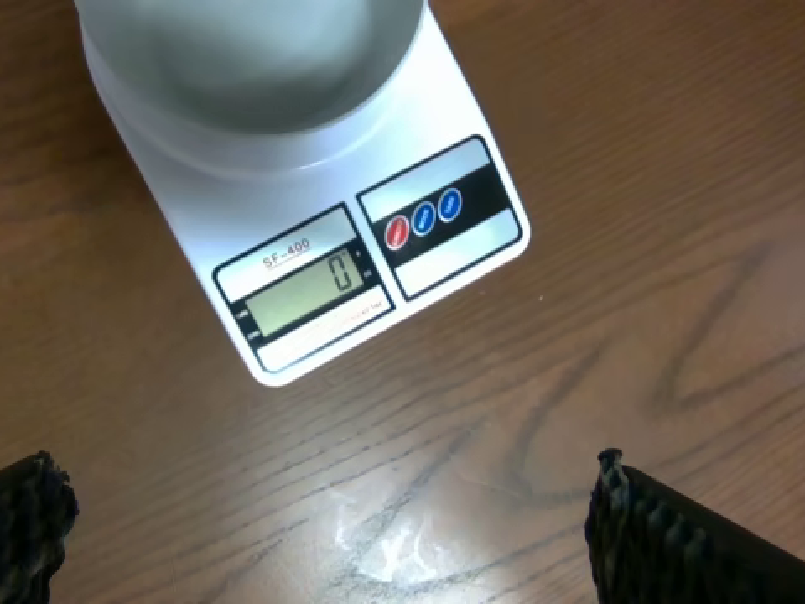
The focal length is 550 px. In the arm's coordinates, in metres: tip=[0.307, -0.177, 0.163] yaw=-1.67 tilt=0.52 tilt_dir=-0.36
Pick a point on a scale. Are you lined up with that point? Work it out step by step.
Scale: pixel (339, 220)
Spot straight below the gripper: (281, 386)
Error right in the picture ≈ 0.024 m
Error up in the picture ≈ 0.077 m
Picture right, in the arm's axes = (cos(yaw), sin(yaw)) = (cos(-1.67), sin(-1.67)) = (-0.099, -0.995)
Picture up, in the arm's axes = (-sin(yaw), cos(yaw)) = (0.995, -0.099)
Move = error right · picture right + error up · picture up = 0.024 · (-0.099, -0.995) + 0.077 · (0.995, -0.099) = (0.074, -0.032) m
Goal = tip + move = (0.307, -0.177) + (0.074, -0.032) = (0.381, -0.209) m
Length of the move = √(0.074² + (-0.032)²) = 0.081 m
Lined up (within 0.02 m)? 0.081 ≥ 0.02, so no
